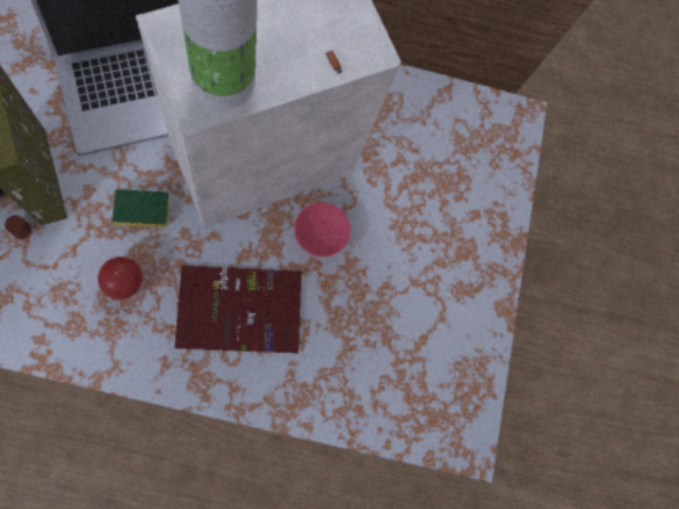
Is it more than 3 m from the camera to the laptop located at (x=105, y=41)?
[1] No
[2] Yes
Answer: 1
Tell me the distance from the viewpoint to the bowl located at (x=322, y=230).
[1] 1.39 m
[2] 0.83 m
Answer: 1
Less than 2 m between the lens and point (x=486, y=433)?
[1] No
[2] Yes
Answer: 2
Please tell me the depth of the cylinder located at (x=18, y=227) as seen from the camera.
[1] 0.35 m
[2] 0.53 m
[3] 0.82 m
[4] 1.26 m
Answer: 4
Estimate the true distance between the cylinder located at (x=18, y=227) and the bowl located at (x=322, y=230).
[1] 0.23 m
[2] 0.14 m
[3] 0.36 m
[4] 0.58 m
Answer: 4
